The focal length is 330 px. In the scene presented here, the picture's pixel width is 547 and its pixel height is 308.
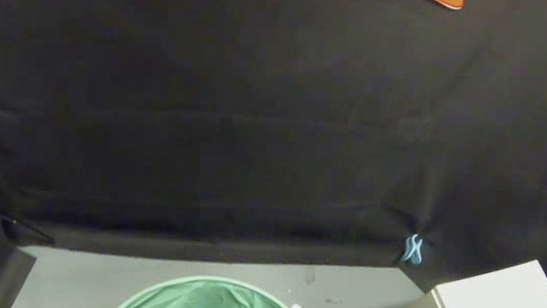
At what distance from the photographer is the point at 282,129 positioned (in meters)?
0.742

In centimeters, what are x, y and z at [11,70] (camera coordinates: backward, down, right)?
(-51.3, -24.9, -51.2)

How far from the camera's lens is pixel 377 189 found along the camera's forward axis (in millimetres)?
904

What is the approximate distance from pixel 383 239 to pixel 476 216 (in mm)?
358

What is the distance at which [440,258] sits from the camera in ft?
3.556

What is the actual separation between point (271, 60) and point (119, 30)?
11.41 inches

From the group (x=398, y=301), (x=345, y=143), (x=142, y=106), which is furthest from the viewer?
(x=398, y=301)

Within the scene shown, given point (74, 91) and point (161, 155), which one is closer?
point (74, 91)

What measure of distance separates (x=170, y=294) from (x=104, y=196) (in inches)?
18.38

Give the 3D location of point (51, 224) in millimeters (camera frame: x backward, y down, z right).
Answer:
(-832, 217, -688)

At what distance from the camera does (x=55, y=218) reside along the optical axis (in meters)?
0.814

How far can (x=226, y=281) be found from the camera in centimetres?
43.5

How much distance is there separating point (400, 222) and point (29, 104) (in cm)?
111.3

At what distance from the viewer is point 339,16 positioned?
60.2 centimetres

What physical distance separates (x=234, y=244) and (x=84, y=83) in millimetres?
705

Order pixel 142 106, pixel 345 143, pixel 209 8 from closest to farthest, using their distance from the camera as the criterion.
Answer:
pixel 209 8 < pixel 142 106 < pixel 345 143

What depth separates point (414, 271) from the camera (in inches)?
47.62

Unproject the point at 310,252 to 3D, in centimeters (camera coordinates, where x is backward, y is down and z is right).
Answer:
(-109.3, 37.8, 13.7)

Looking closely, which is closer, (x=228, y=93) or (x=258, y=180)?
(x=228, y=93)

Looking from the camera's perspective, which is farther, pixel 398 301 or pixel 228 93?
pixel 398 301

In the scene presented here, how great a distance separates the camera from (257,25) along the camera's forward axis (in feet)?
1.889

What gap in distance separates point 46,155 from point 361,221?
3.048 ft

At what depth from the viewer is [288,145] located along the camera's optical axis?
77.1 cm
